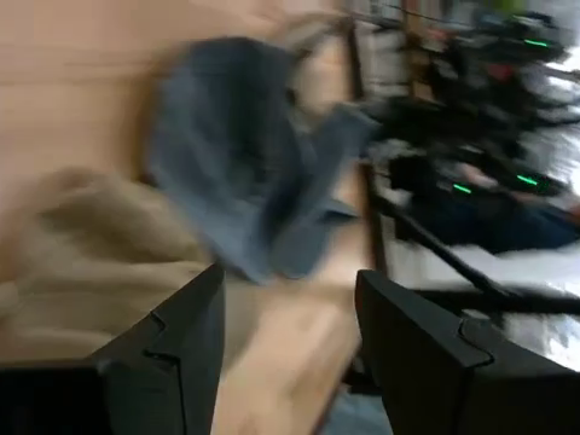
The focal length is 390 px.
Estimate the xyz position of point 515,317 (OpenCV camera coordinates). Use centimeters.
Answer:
(41.0, 18.2, 73.0)

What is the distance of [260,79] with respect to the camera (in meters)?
0.342

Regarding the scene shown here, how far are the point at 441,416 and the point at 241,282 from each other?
338mm

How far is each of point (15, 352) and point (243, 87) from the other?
261 millimetres

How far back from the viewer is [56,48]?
0.766 feet

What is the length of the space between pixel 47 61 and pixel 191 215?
14.1 centimetres

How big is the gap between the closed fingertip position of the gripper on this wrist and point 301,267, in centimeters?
39.0

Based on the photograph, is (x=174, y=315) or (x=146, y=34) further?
(x=146, y=34)

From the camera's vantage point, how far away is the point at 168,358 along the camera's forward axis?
0.191ft

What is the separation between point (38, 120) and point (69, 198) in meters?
0.049

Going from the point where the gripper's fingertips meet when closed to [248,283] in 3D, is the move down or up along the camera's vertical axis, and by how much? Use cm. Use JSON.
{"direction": "down", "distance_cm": 4.9}

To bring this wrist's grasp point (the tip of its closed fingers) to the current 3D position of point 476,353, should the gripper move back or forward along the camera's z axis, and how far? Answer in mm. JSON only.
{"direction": "back", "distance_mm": 44}

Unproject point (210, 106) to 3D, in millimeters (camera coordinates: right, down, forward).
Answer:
(-69, -96, 339)

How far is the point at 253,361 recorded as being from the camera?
416 millimetres

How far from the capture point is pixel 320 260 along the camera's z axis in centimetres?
54.1

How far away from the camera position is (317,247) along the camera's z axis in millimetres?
528

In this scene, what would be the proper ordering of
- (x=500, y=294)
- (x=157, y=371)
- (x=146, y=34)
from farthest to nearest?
(x=500, y=294), (x=146, y=34), (x=157, y=371)

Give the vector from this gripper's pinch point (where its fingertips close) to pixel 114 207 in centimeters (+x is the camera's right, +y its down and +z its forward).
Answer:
(-11.4, -2.7, 12.9)

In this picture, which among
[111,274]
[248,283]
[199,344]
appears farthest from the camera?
[248,283]

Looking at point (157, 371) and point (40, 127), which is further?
point (40, 127)

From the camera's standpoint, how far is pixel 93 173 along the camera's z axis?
25.3 cm

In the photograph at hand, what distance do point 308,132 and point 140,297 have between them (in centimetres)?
31.4

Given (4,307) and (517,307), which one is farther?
(517,307)

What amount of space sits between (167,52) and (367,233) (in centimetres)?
57.3

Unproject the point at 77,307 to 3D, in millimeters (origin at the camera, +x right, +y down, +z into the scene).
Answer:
(-128, 54, 227)

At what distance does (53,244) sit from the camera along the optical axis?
0.740 feet

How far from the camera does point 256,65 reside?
0.347 m
